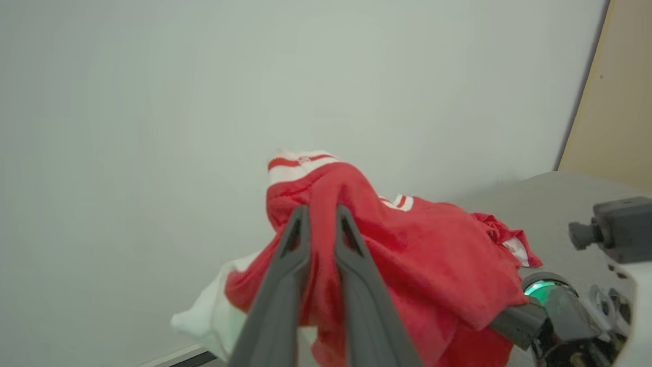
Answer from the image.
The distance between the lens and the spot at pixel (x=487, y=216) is 59 centimeters.
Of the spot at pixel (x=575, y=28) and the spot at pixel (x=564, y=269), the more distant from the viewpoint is the spot at pixel (x=575, y=28).
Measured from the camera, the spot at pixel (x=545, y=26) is 104 centimeters away.
